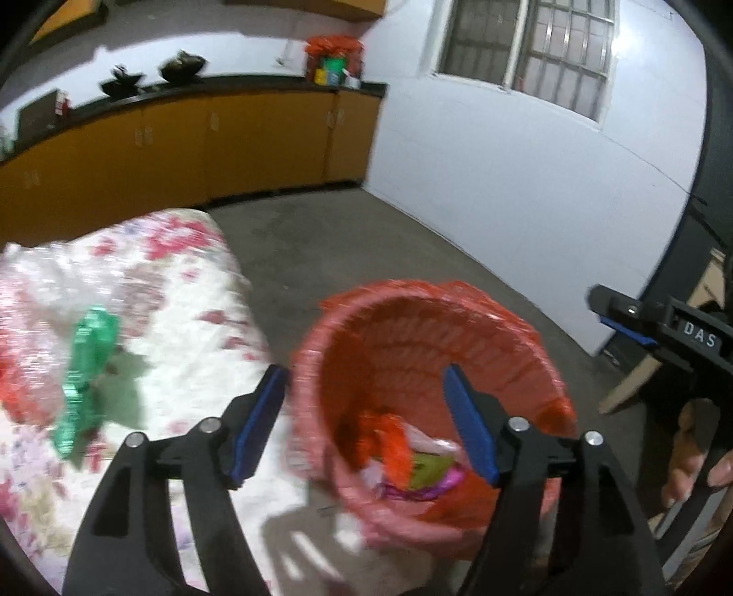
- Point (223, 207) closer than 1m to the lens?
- No
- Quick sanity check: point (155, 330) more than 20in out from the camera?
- No
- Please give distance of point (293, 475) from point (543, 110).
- 1538mm
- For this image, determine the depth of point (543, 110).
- 901mm
